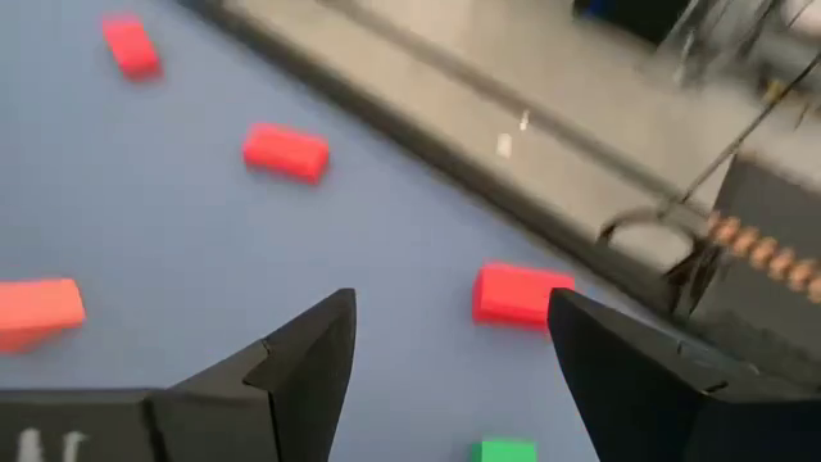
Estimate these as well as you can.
If you walked around to the far side and faced the camera, would the salmon-orange block at column 41, row 303 be on your right or left relative to the red block at column 511, row 288?
right

Suppose the salmon-orange block at column 41, row 303 moved straight down the image without any sideways drift. Would it end up in the right half of the frame?
no

